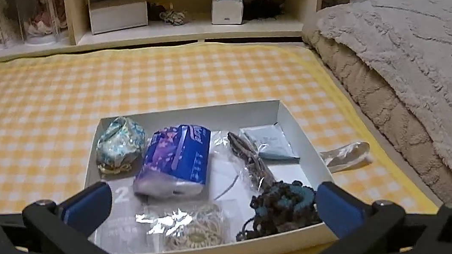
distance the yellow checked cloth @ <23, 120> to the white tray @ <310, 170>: 53.7 cm
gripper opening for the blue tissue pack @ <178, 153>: 8.5 cm
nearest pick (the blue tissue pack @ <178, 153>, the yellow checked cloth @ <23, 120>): the blue tissue pack
